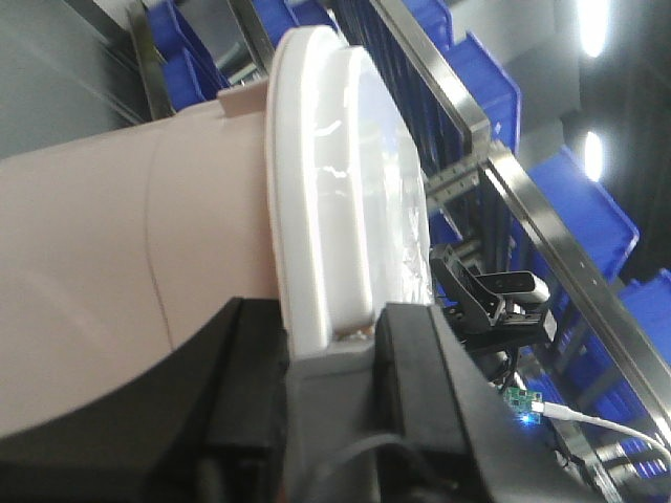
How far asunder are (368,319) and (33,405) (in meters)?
0.108

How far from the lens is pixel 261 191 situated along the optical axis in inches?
5.08

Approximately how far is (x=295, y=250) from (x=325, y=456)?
0.133 ft

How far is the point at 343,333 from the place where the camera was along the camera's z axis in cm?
11.0

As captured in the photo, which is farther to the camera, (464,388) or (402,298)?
(402,298)

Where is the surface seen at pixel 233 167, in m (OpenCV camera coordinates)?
(-0.023, -0.016, 0.134)

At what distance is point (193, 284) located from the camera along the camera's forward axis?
0.132 meters

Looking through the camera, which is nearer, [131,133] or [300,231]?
[300,231]

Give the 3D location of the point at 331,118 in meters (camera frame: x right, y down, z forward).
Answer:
(0.002, -0.025, 0.119)

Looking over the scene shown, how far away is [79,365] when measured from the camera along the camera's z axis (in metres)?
0.146

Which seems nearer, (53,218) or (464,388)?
(464,388)

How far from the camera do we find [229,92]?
147mm

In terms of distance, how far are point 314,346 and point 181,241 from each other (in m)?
0.049

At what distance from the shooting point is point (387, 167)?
16.4cm

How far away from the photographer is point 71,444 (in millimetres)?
63

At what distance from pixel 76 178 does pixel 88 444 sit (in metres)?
0.110

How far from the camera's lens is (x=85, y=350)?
144mm
